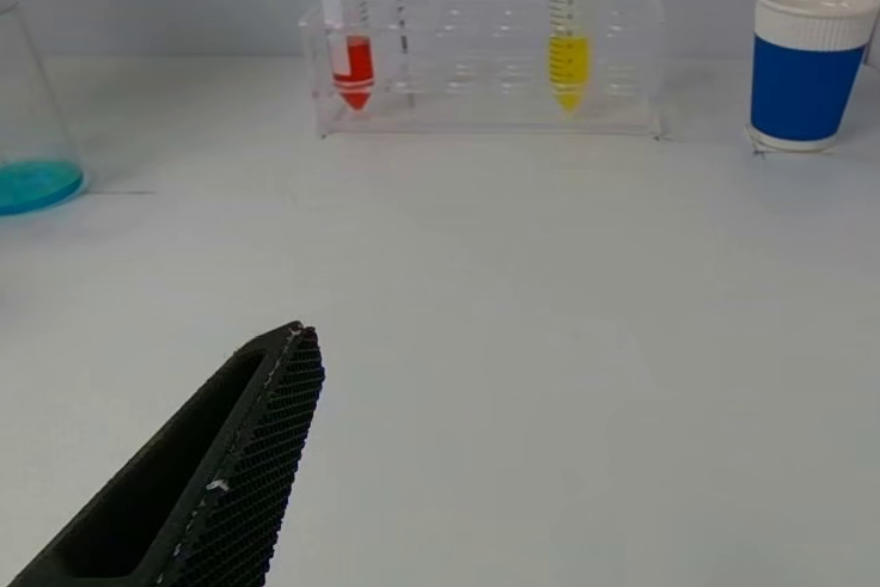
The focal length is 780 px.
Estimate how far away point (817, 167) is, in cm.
50.0
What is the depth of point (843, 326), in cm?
36.5
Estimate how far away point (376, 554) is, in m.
0.262
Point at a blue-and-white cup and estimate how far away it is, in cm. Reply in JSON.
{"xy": [817, 13], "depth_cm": 45.7}
